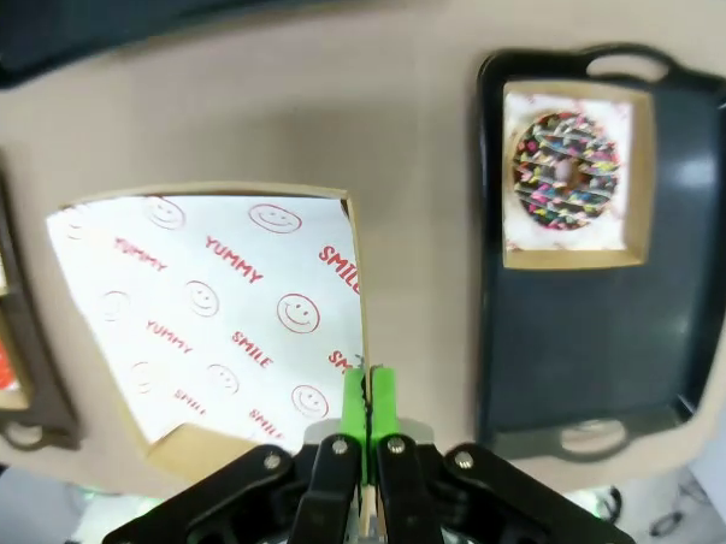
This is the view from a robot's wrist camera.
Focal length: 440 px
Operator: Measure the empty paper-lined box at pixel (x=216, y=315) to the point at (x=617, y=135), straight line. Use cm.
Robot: 32
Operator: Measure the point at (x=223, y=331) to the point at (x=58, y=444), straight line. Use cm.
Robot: 52
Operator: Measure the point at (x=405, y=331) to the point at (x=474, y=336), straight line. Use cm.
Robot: 7
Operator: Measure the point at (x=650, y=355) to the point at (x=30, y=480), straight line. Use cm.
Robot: 285
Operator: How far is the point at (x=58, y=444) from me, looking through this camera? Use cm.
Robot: 46
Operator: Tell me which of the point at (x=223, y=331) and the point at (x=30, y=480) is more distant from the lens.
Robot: point at (x=30, y=480)
